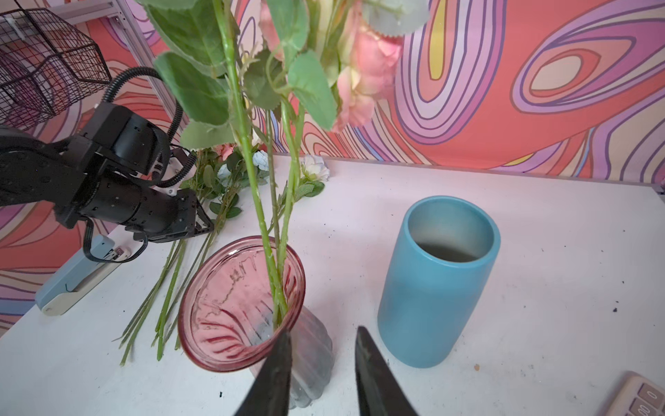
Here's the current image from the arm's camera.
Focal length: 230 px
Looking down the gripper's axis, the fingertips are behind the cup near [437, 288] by 7.8 cm.
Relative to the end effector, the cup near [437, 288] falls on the right.
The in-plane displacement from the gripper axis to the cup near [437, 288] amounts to 9.2 cm to the right and 4.9 cm down.
